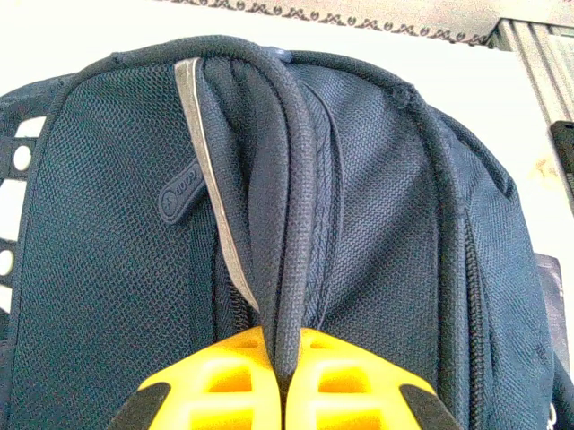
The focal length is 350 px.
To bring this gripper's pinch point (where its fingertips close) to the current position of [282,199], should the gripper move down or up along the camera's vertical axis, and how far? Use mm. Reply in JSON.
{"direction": "up", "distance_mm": 38}

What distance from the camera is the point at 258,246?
0.255 ft

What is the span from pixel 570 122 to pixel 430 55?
7.46 inches

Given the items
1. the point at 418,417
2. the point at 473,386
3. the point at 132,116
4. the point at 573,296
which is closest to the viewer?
the point at 418,417

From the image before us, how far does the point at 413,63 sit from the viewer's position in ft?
1.536

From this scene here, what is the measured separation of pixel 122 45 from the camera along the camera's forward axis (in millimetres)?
439

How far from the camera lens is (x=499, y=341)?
0.298 ft

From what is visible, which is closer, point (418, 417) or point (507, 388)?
point (418, 417)

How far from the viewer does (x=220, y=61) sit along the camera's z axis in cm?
9.3

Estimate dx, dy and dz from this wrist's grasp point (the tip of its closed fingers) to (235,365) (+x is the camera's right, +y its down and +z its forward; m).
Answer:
(-0.010, -0.004, -0.022)

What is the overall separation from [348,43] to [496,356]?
1.561 feet

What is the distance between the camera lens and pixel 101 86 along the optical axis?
0.377 ft

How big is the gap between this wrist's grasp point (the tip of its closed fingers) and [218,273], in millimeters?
27

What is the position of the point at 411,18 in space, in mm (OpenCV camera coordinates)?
(202, -311, 543)

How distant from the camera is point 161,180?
108mm

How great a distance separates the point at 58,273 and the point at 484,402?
132 mm

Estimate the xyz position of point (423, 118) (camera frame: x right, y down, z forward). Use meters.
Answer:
(0.041, -0.028, 0.100)

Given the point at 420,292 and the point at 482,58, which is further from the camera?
the point at 482,58

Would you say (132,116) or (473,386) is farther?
(132,116)

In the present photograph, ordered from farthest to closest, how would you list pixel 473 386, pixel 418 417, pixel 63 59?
pixel 63 59, pixel 473 386, pixel 418 417

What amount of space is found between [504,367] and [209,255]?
84 millimetres

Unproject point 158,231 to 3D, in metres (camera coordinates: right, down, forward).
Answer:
(-0.037, 0.004, 0.108)

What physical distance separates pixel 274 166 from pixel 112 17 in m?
0.516

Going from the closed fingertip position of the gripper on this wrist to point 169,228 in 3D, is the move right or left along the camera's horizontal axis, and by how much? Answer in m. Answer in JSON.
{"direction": "left", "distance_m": 0.035}

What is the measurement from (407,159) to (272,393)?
0.071 m

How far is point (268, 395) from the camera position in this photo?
0.061m

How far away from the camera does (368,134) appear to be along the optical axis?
10.2 cm
